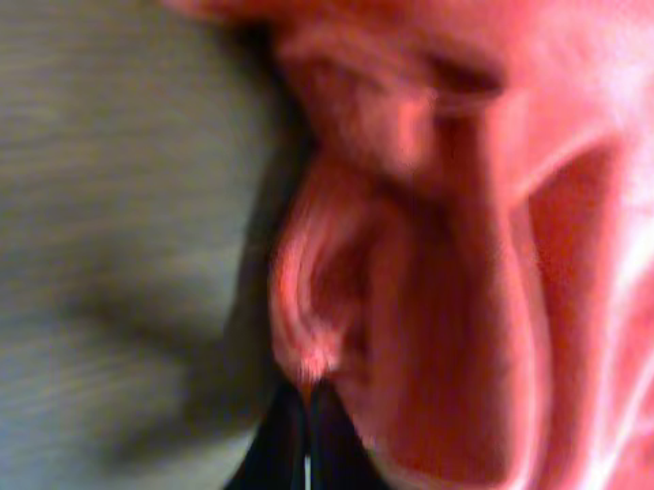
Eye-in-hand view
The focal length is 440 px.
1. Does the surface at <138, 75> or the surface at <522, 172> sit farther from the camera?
The surface at <522, 172> is the farther one.
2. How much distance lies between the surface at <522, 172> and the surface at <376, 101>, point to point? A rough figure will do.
It's about 4 cm.
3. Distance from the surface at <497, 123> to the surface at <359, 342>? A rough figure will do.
~6 cm
